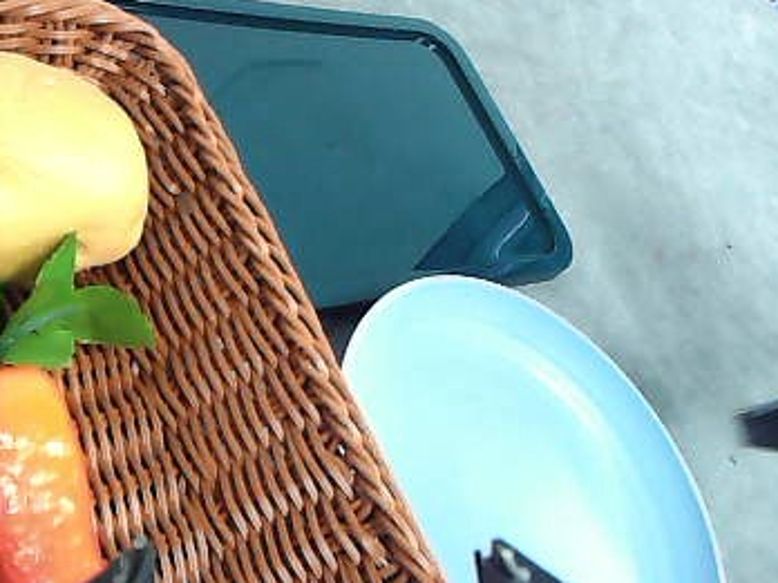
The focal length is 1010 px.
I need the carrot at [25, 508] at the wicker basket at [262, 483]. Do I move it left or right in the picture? right
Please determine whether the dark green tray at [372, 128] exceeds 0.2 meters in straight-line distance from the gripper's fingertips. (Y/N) Y
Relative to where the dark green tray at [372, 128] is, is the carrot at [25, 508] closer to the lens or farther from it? closer
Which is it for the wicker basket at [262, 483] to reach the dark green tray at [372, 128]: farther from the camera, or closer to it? farther
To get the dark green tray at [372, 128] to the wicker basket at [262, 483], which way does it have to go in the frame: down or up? down
